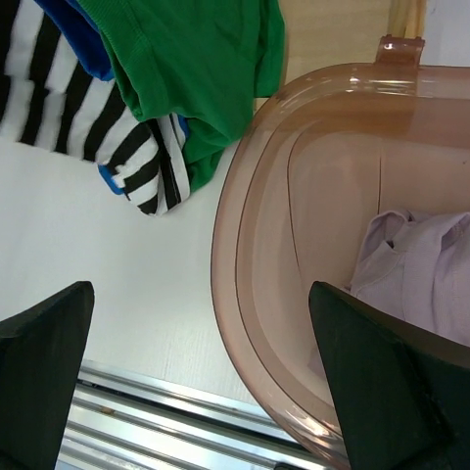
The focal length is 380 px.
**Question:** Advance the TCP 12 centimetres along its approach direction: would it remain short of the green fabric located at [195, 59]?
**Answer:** yes

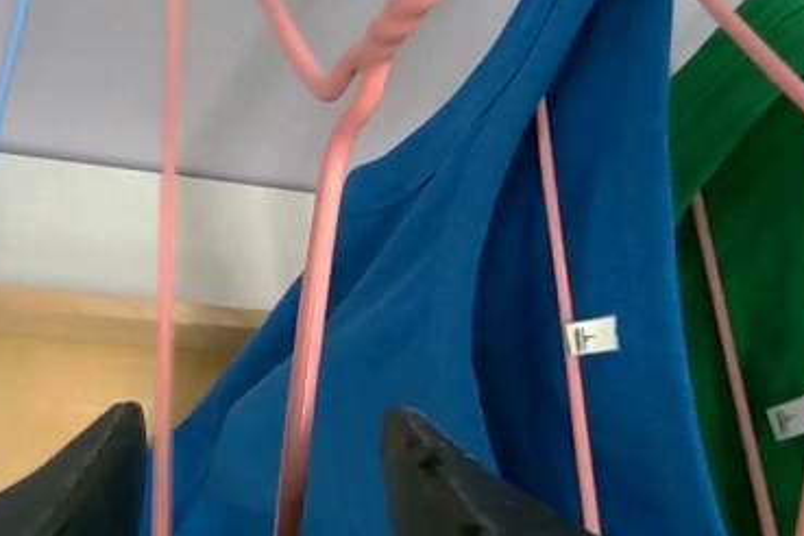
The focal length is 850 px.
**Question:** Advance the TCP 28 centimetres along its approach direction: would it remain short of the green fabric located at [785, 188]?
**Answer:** no

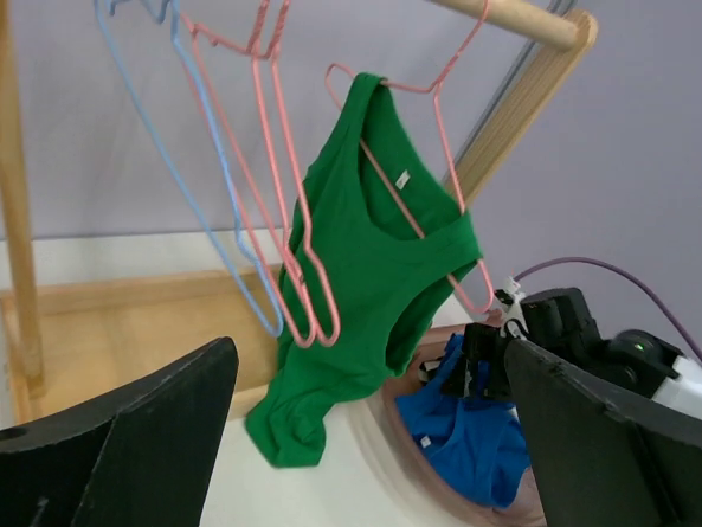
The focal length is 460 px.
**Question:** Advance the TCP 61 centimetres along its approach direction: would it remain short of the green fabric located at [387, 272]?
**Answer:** no

